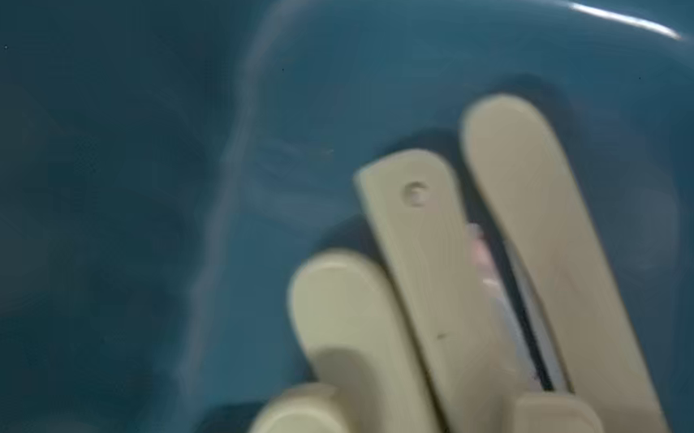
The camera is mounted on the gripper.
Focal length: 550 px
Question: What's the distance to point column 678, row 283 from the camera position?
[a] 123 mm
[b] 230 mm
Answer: a

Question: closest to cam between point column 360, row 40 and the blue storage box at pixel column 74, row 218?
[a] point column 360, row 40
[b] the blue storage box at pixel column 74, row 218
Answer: b

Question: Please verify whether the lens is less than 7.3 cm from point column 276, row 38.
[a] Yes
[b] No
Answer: b

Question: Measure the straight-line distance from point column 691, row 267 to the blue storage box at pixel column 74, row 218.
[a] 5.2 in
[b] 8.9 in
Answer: a

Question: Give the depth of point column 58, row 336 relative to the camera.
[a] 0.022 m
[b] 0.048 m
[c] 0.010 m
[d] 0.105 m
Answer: d

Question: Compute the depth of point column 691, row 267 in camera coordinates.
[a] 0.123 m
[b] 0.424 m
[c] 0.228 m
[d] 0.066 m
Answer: a

